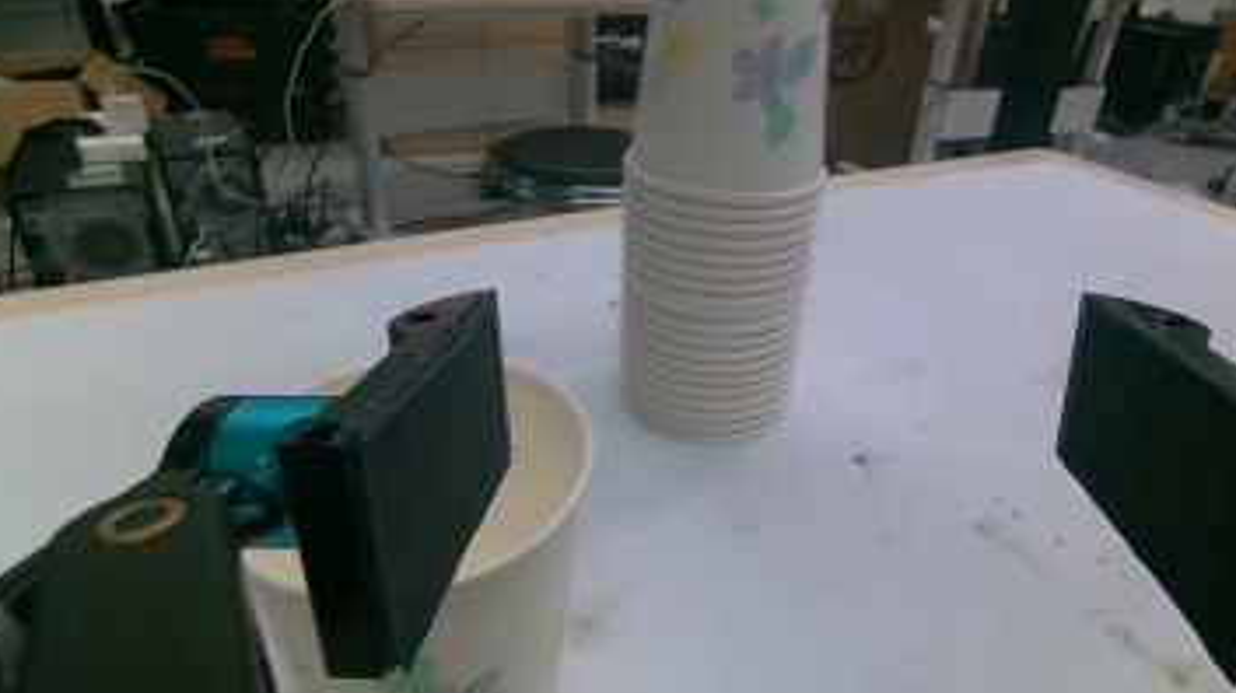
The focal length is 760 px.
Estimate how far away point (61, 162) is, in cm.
119.6
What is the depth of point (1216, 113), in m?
3.728
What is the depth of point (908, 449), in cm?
30.1
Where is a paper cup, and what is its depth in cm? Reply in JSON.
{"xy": [730, 103], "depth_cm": 23.4}
